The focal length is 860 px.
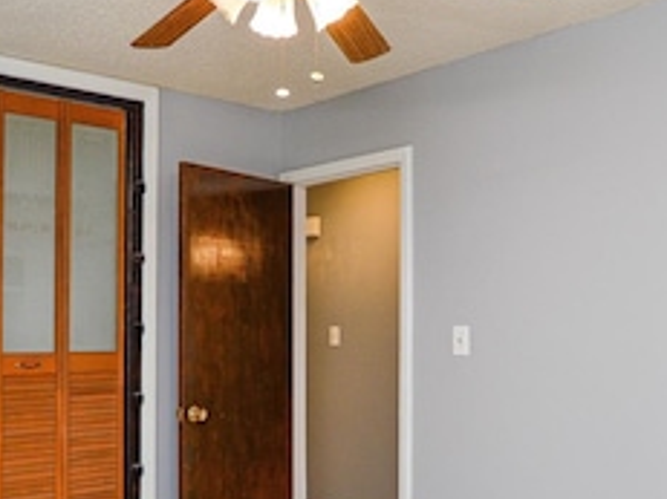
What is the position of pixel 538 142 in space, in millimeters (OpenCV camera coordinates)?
(785, -401, 3418)

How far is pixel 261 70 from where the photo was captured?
3.83m

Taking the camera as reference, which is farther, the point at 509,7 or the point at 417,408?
the point at 417,408

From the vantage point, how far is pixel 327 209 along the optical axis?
18.8 feet

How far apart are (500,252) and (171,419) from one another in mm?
1710

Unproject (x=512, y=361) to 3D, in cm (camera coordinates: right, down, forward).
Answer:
(70, 46, 343)

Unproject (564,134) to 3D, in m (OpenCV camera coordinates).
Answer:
(0.86, -0.42, 3.34)

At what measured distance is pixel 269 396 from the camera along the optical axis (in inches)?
165

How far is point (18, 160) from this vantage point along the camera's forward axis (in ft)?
11.8

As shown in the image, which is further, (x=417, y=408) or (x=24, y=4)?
(x=417, y=408)

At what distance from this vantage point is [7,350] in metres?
3.48

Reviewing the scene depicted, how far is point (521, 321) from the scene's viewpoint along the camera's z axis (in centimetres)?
342

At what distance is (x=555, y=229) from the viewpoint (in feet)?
10.9

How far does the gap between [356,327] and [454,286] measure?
1897 millimetres

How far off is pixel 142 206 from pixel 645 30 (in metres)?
2.22

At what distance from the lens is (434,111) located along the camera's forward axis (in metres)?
3.81

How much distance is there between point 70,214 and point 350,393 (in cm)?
243

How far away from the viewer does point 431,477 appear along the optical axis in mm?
3698

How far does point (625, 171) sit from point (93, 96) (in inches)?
89.0

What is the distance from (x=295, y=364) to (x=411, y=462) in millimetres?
883
